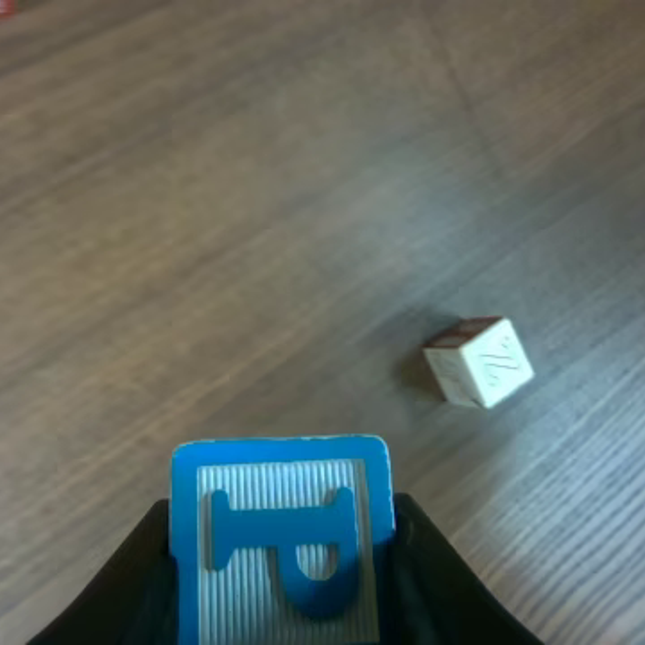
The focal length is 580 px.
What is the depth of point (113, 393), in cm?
22.8
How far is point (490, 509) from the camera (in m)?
0.282
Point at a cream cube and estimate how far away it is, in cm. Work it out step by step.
Location: (475, 355)
Edge pixels: (459, 322), (499, 402)
Size in the image = √((499 - 459)² + (402 - 322)²) = 89 px
Actual size ≈ 4.1 cm
Distance from the camera = focal length · actual size / size in the image = 580 · 4.1 / 89 = 26.7 cm
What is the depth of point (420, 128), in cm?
27.7
